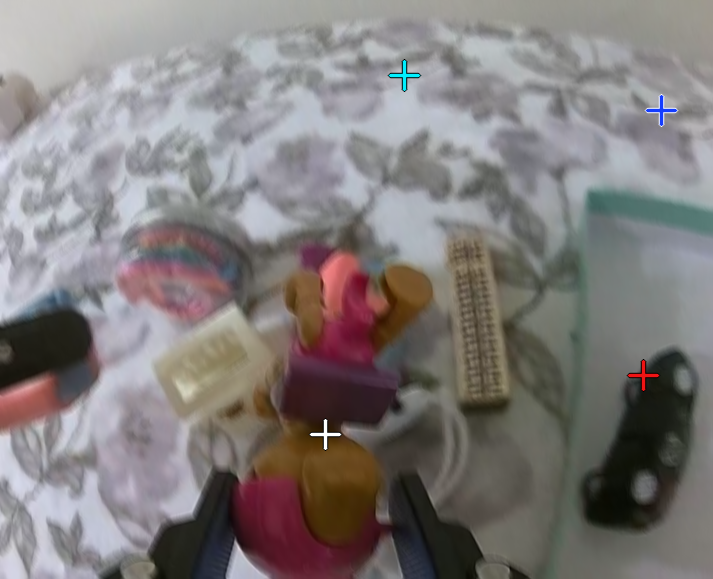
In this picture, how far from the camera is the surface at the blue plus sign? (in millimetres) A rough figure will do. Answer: Its depth is about 263 mm.
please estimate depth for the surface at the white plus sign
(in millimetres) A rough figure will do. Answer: 107 mm or so.
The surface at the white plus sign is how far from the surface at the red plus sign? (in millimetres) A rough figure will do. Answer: Close to 145 mm.
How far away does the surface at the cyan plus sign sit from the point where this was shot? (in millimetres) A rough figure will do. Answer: The camera is 330 mm from the surface at the cyan plus sign.
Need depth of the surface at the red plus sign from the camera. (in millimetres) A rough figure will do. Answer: That's 169 mm.
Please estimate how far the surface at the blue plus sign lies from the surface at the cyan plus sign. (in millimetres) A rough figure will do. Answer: Close to 192 mm.
